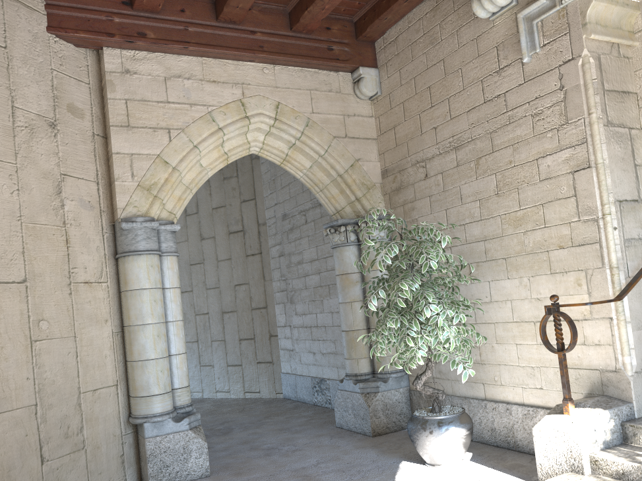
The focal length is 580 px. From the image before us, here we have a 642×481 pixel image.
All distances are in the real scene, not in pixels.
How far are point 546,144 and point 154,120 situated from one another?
2558 mm

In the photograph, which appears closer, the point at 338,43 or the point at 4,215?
the point at 4,215

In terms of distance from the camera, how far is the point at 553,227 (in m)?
3.37

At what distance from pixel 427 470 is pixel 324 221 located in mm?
2896

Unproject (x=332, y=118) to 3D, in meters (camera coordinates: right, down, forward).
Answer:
(0.09, -0.98, 4.75)

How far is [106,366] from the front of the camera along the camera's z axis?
374 centimetres

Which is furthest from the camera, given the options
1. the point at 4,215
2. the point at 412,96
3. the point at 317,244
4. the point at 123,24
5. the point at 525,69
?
the point at 317,244

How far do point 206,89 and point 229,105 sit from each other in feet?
0.66

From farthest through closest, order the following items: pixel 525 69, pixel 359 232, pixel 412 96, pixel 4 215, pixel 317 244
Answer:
pixel 317 244 > pixel 359 232 > pixel 412 96 > pixel 525 69 > pixel 4 215

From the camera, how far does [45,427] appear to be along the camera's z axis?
3.22 metres

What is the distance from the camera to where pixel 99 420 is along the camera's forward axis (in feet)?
11.9

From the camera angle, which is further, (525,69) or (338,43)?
(338,43)

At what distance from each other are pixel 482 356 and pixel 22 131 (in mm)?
3190

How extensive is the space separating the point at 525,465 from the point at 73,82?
3.69 m

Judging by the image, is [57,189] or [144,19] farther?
[144,19]

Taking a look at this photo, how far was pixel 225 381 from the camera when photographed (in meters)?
7.42

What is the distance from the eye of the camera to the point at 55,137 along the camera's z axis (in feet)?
12.0

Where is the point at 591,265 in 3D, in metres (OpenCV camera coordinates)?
(1.46, 0.14, 3.16)

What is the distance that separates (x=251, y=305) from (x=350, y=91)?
10.8 feet

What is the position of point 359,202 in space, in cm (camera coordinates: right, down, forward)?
(31, -31, 483)

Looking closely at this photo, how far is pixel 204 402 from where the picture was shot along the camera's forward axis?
717cm

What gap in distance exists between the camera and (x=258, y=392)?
7109 mm

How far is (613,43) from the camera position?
3.28m
